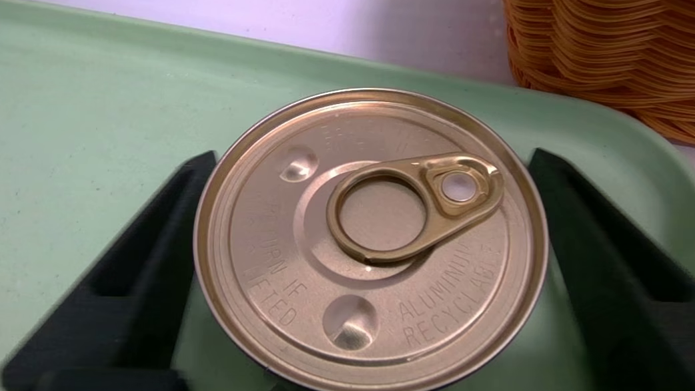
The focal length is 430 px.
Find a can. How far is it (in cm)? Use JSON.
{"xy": [371, 225], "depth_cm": 8.9}
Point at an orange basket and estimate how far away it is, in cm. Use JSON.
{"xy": [631, 11], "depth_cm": 9.1}
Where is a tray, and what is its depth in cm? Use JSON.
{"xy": [83, 97], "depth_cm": 16.7}
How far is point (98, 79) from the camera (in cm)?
17.3
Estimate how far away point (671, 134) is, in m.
0.13
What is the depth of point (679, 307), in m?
0.07
